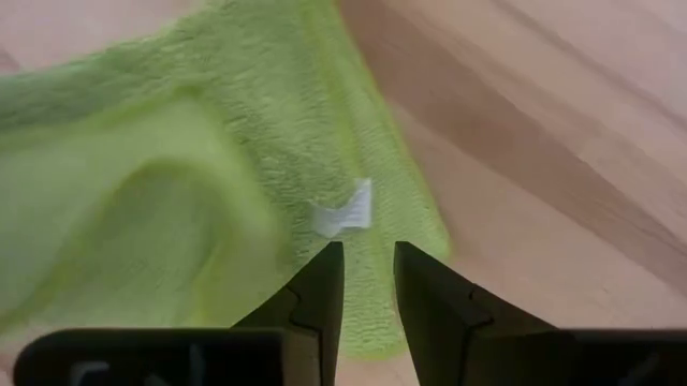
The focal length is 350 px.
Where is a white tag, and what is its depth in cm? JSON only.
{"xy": [346, 210], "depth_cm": 15.2}
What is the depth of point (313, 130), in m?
0.151
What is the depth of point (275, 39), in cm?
15.0
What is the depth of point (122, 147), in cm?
16.9
